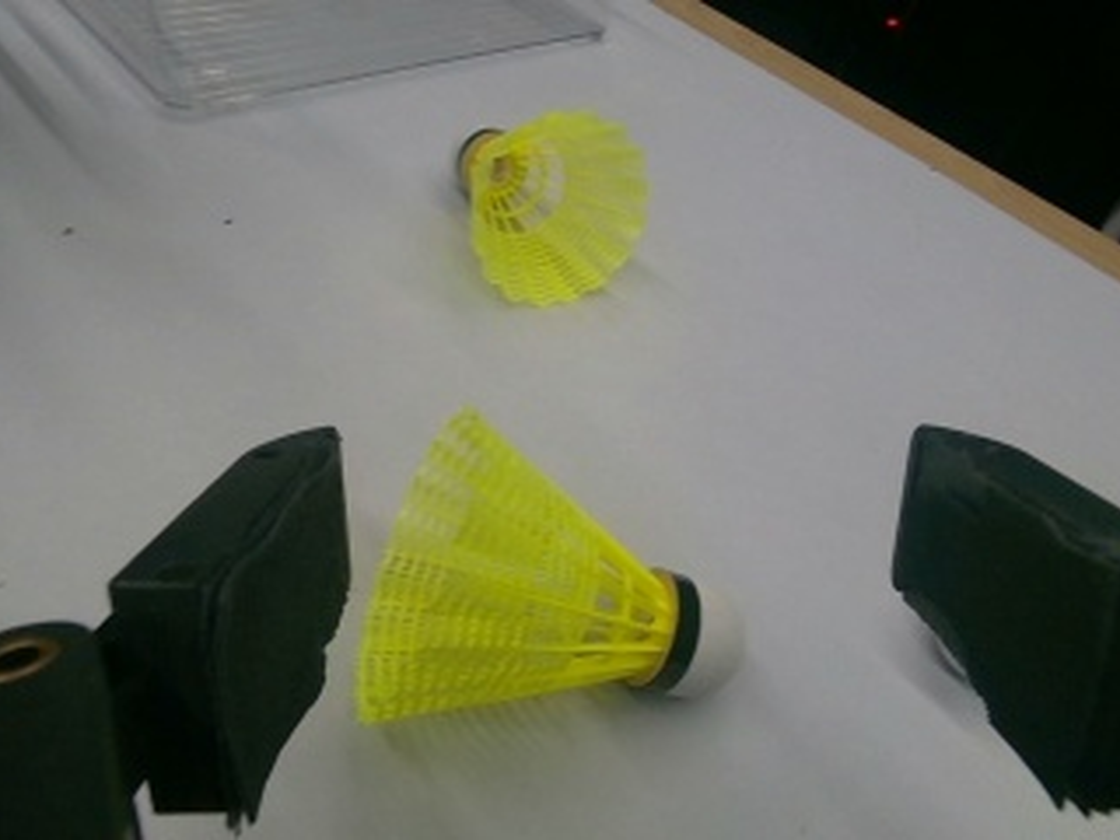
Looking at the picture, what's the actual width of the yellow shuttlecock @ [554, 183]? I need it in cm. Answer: Something like 6.0 cm.
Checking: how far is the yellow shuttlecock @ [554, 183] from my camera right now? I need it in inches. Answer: It's 10.7 in away.
